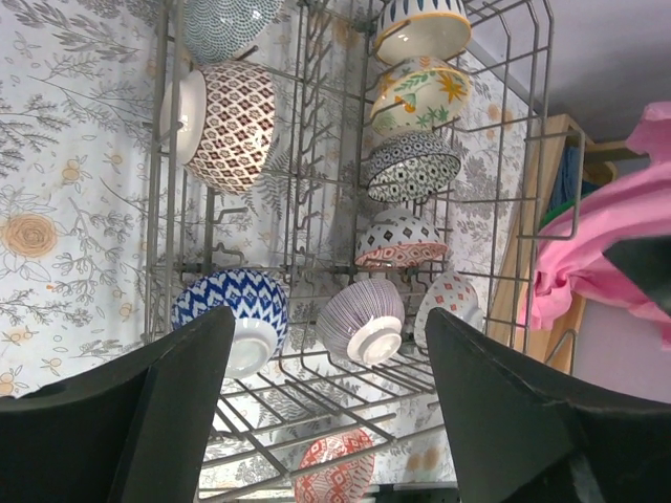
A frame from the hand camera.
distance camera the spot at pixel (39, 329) Close to 37.2 centimeters.
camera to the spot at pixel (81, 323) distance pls Its depth is about 39.0 centimeters.
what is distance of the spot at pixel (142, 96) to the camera Looks like 40.5 centimeters.
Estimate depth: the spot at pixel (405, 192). 51.2 centimeters from the camera.
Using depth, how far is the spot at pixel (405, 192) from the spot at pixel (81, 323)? I'd say 38.3 centimeters.
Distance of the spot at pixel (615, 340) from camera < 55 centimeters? No
